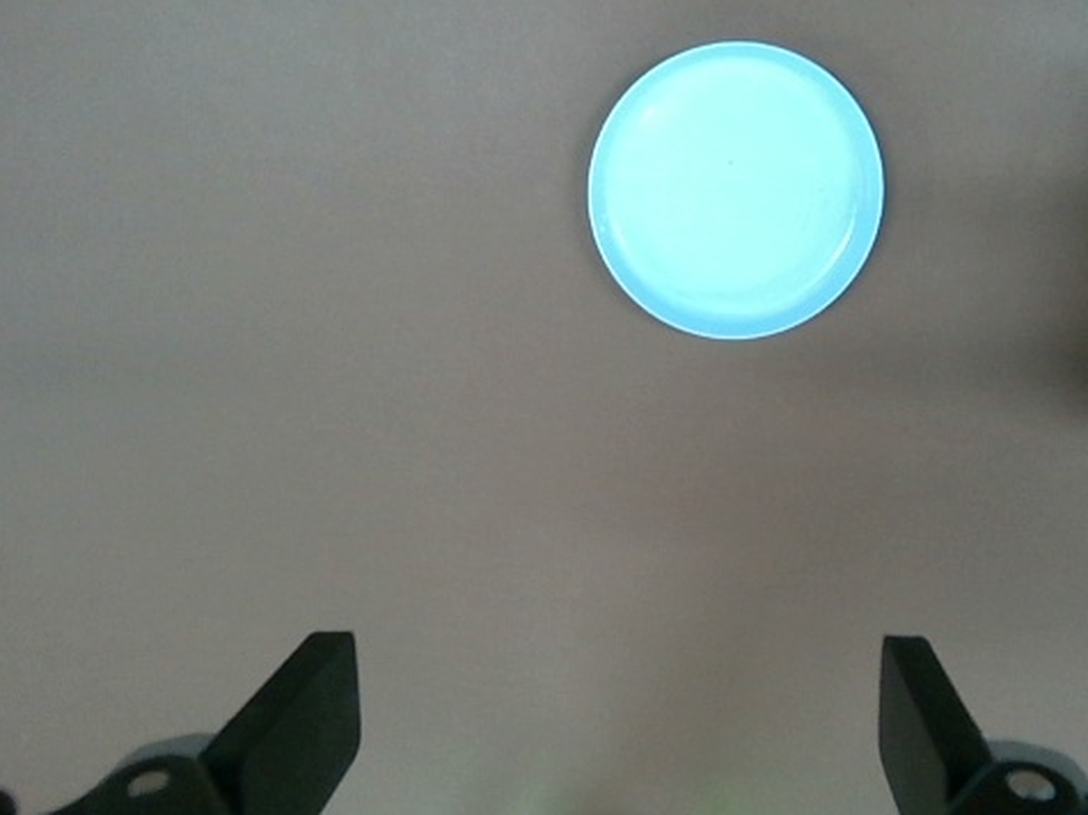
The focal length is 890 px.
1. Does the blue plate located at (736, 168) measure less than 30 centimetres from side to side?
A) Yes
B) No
A
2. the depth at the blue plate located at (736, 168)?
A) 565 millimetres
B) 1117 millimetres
A
